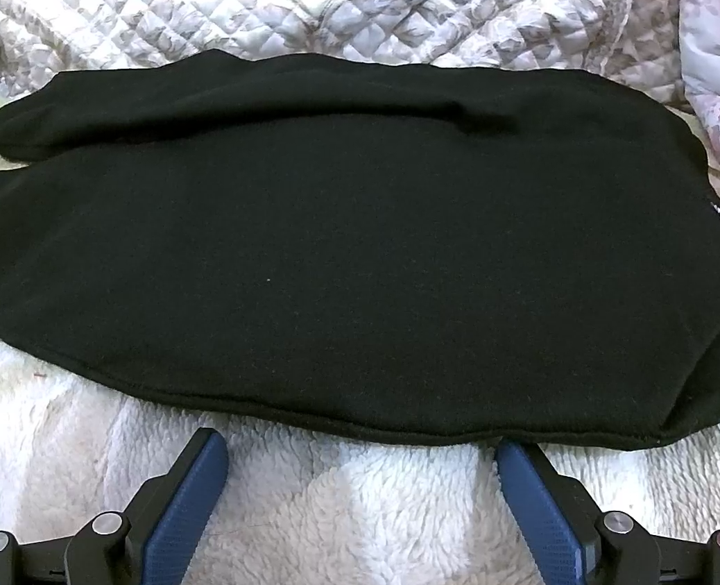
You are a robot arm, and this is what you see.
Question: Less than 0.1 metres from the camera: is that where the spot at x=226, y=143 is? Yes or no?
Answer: No

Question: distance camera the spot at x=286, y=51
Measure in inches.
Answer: 14.7 inches

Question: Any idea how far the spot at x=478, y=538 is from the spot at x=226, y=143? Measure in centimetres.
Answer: 22.8 centimetres

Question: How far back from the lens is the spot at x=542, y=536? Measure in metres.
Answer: 0.073 metres

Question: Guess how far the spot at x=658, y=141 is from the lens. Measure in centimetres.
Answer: 20.9 centimetres

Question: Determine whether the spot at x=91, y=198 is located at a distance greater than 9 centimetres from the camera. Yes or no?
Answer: Yes

